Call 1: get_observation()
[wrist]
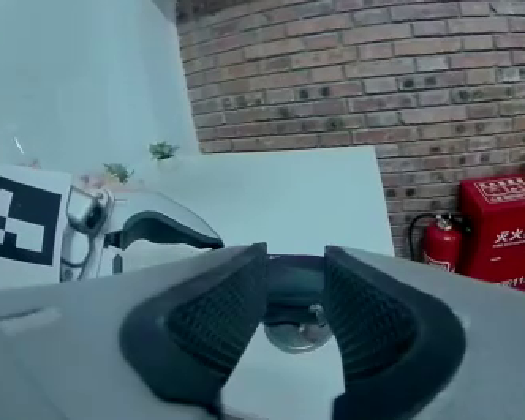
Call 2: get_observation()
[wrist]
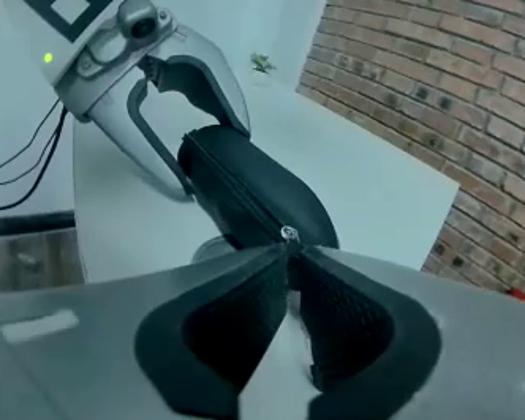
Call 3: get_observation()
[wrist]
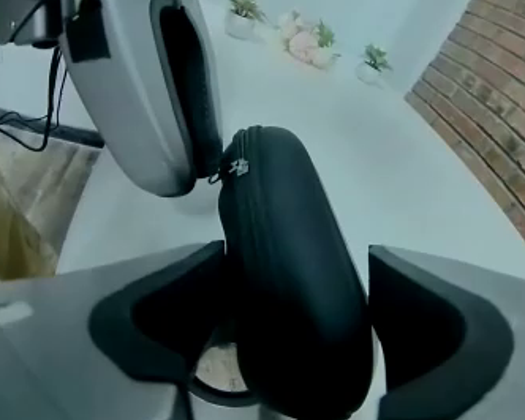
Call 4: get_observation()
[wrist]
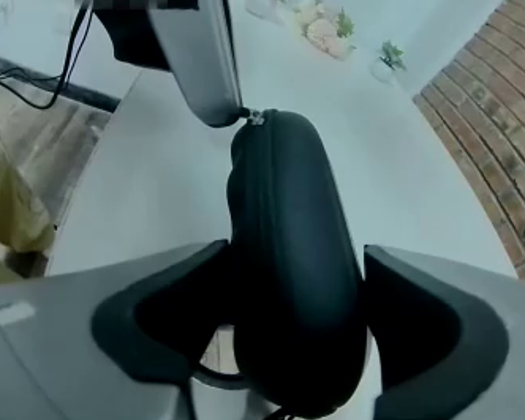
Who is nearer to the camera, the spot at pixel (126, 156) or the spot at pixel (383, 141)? The spot at pixel (126, 156).
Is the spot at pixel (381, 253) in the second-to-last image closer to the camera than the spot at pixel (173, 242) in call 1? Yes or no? Yes.
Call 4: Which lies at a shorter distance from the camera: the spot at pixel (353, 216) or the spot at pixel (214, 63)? The spot at pixel (214, 63).
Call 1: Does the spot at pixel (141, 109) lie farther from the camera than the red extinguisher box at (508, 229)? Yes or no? Yes.
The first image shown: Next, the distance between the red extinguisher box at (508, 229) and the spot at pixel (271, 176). 76.6 cm.
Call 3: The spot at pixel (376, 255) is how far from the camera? 10.2 cm.
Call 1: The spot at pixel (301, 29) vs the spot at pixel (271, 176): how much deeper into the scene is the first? 8.6 cm.
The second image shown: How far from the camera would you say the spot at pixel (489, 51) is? 37.4 cm.
